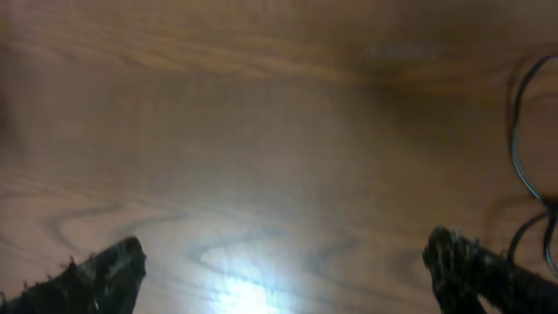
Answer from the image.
Who's closer to the camera, the spot at pixel 74,26 or the spot at pixel 121,291? Tell me briefly.
It looks like the spot at pixel 121,291 is nearer.

Who's closer to the camera, the spot at pixel 350,220 or the spot at pixel 58,299? Tell me briefly.
It looks like the spot at pixel 58,299 is nearer.

Tell me the distance between the camera and the spot at pixel 281,253. [millimeters] Roughly is fine. Tell me briefly.
324 millimetres.

Taking 700 millimetres as the threshold, is the spot at pixel 118,80 beyond it from the camera?
no

In this picture, how far from the camera is the spot at pixel 286,83? [millimeters] Roughly is fine. Tell me briefly.
340 millimetres.

Straight-line distance, the spot at pixel 286,83 to the spot at pixel 74,26? [millimeters] Roughly is fine. Tell me briefly.
roughly 297 millimetres

